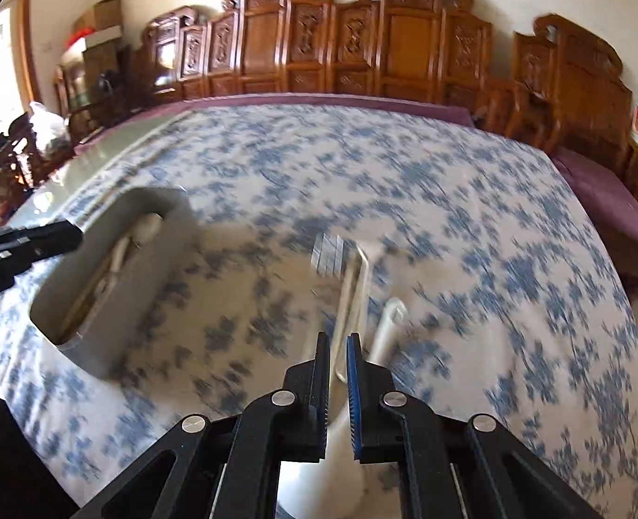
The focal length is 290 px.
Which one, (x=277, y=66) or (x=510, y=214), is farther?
(x=277, y=66)

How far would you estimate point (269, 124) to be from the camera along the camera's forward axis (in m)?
0.547

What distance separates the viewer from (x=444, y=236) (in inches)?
11.30

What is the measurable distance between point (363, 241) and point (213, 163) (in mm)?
290

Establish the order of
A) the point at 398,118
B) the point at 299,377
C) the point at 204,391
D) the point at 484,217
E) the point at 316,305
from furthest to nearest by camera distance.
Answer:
the point at 398,118 > the point at 484,217 > the point at 316,305 > the point at 204,391 > the point at 299,377

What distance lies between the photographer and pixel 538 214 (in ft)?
1.040

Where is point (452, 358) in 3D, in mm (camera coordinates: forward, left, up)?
(192, -101, -75)

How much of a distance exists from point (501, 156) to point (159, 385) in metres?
0.617

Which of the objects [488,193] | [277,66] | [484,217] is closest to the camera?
[484,217]

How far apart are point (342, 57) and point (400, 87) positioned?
287 mm

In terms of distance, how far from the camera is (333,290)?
0.801 ft

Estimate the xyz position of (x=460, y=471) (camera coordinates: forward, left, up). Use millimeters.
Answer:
(57, -38, -59)

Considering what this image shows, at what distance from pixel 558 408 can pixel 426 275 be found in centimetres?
17.3

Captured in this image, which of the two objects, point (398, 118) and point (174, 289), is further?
point (398, 118)

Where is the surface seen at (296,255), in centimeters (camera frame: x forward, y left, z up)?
(27.5, 2.2, 0.4)

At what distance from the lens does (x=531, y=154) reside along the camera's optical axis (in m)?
0.474

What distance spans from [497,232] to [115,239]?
1.516ft

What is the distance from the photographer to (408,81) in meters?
1.010

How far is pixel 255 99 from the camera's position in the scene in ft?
3.741

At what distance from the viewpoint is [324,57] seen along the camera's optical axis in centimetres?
106.1

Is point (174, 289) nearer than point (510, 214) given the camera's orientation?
Yes

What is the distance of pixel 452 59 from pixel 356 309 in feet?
3.977

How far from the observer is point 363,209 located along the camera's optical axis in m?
0.322
